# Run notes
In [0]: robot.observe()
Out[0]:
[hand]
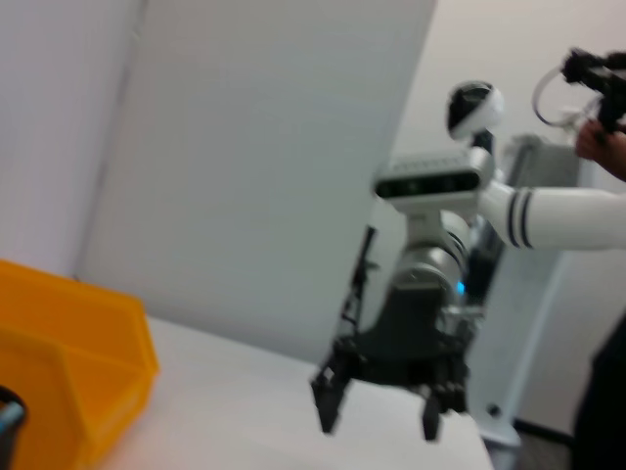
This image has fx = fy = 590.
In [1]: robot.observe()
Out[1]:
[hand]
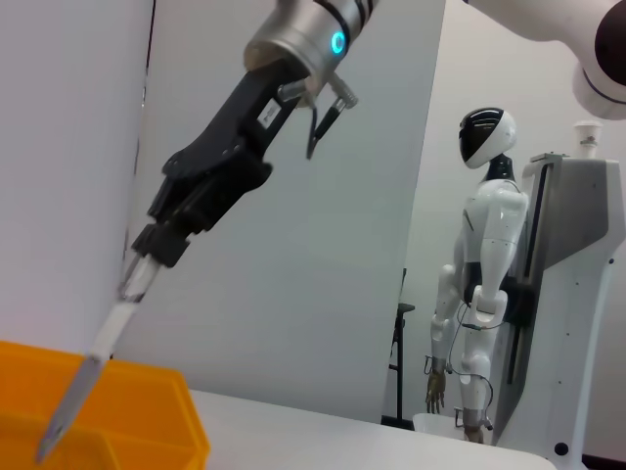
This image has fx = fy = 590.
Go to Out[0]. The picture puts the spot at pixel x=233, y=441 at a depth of 585 mm.
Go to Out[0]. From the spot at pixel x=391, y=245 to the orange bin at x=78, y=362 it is 2359 mm.
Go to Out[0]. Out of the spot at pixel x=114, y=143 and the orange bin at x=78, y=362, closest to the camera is the orange bin at x=78, y=362.
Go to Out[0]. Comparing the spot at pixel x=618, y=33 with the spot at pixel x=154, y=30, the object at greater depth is the spot at pixel x=618, y=33.
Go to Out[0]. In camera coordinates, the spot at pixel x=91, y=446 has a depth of 429 mm.
